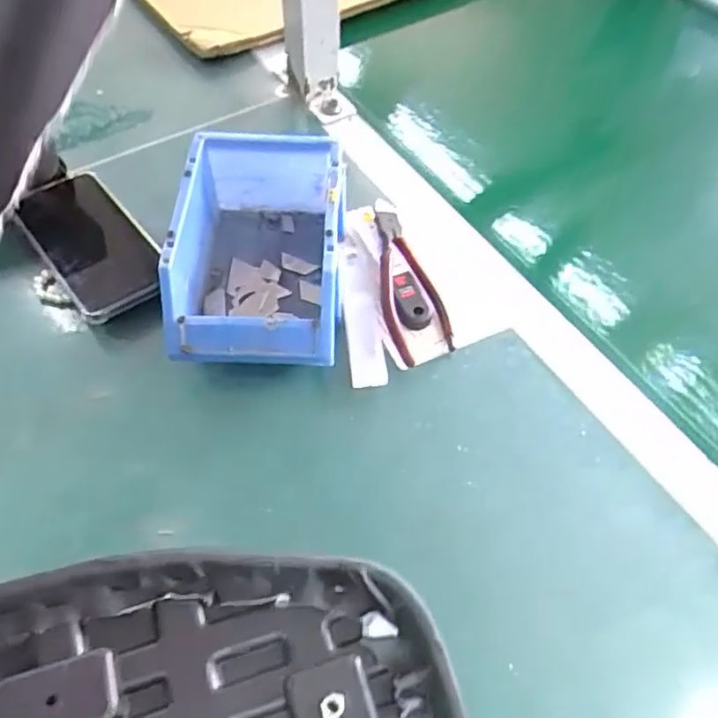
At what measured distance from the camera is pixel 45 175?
0.542 m

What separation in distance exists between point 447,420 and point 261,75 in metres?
0.501

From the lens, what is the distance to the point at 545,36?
1.177 metres

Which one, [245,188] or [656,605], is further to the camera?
[245,188]

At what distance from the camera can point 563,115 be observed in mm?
1442

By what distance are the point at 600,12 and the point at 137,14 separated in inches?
36.67

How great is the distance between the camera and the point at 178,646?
0.298 meters

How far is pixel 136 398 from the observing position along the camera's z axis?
0.463 metres

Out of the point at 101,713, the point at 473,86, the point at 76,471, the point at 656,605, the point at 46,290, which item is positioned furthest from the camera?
the point at 473,86

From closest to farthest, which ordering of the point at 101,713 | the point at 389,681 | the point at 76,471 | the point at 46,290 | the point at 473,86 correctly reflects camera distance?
1. the point at 101,713
2. the point at 389,681
3. the point at 76,471
4. the point at 46,290
5. the point at 473,86

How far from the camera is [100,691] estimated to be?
278mm

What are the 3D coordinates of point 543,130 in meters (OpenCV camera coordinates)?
(0.415, -0.512, 1.444)

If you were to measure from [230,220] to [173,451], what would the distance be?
23.2 centimetres

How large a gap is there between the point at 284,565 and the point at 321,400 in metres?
0.163

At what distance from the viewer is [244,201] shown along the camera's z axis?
564 millimetres

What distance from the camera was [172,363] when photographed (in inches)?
18.28

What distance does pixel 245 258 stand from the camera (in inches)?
21.37

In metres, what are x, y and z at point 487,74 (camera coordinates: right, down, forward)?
(0.234, -0.518, 1.169)

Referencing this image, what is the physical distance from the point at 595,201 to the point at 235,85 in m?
0.779

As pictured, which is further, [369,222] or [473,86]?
[473,86]

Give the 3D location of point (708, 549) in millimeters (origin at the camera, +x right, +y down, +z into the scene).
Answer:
(223, 121, 410)

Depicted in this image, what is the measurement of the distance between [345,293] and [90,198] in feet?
0.911

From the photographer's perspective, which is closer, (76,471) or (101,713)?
(101,713)
